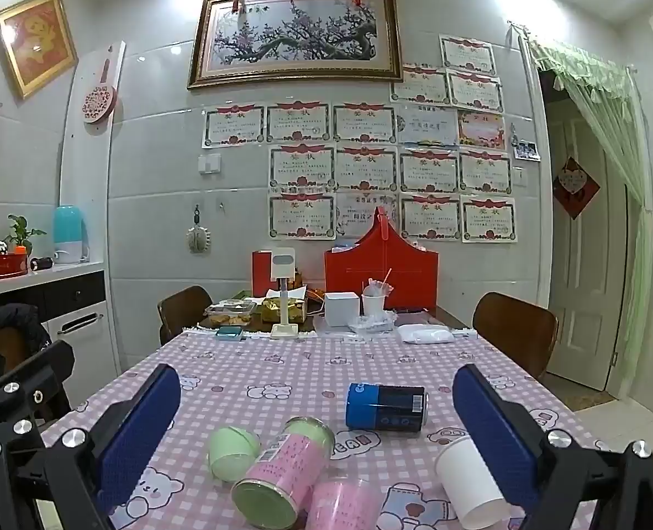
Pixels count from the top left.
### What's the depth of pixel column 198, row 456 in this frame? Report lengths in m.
It's roughly 0.367 meters from the lens.

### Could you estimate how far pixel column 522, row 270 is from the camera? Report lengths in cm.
Maybe 139.7 centimeters.

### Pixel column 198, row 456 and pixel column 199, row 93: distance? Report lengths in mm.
Somewhere around 1490 millimeters.

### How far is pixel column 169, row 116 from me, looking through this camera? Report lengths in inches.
Around 53.6 inches.

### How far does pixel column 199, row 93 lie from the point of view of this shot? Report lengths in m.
It's about 1.351 meters away.

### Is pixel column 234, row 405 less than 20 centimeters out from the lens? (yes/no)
no

